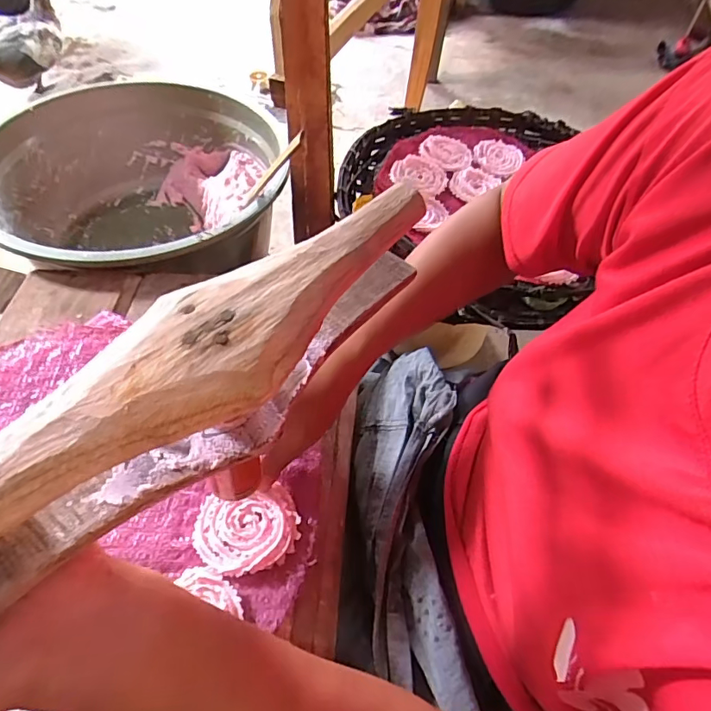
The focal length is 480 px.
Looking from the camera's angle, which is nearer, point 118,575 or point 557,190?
point 118,575

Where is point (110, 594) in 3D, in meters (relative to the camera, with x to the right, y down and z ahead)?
(-0.106, 0.104, 0.210)

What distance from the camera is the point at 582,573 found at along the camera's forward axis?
264mm

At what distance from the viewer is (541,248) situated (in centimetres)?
35.7

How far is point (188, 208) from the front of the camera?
0.87m

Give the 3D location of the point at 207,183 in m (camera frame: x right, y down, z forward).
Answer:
(-0.245, -0.285, 0.800)

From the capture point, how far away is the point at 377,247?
0.25m

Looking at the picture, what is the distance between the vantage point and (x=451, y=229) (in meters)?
0.42

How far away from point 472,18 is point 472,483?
6.639 ft

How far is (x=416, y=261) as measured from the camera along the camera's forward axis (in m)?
0.40

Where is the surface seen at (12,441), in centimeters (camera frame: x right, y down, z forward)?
(-11.6, 2.9, 16.3)

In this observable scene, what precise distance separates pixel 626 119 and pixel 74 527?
1.121 ft

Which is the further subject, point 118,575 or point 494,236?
point 494,236

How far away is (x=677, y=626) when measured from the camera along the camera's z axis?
0.20 metres

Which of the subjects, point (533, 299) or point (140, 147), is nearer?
point (533, 299)

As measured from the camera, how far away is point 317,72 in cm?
53.8

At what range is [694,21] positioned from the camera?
1.63 meters

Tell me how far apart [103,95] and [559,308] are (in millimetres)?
766

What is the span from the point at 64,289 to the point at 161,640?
46.4cm

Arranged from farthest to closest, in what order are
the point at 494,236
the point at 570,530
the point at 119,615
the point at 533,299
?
the point at 533,299 > the point at 494,236 > the point at 570,530 > the point at 119,615

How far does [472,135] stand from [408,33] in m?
1.28

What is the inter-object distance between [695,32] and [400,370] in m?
1.92

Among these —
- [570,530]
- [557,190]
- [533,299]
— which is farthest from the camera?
[533,299]
